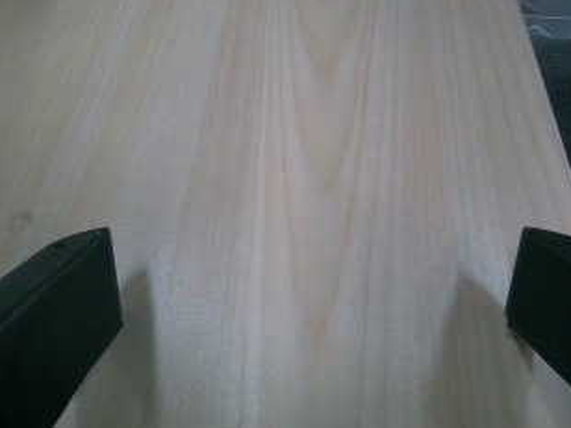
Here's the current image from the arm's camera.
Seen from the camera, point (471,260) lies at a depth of 10.6 cm.
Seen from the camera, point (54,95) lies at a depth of 12.7 cm.
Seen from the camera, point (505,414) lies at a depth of 9.0 cm.
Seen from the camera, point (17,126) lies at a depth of 12.1 cm.
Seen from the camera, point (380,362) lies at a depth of 9.4 cm.
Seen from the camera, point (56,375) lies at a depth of 6.5 cm.
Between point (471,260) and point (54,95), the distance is 13.4 cm.
